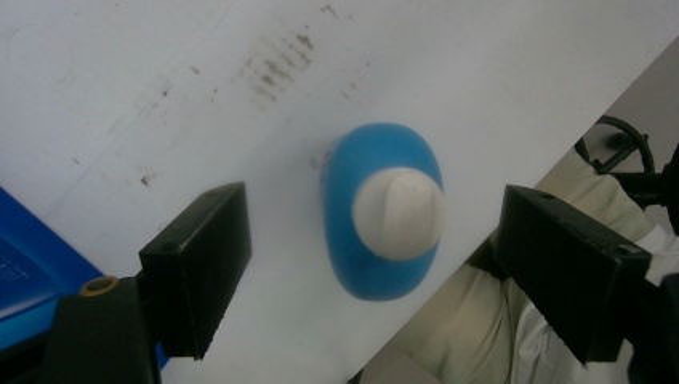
Question: To pick up the cap, how wide is it across?
Answer: 3 centimetres

Question: Need depth of the cap from the camera.
[A] 6 centimetres
[B] 3 centimetres
[C] 11 centimetres
[D] 2 centimetres
Answer: [C] 11 centimetres

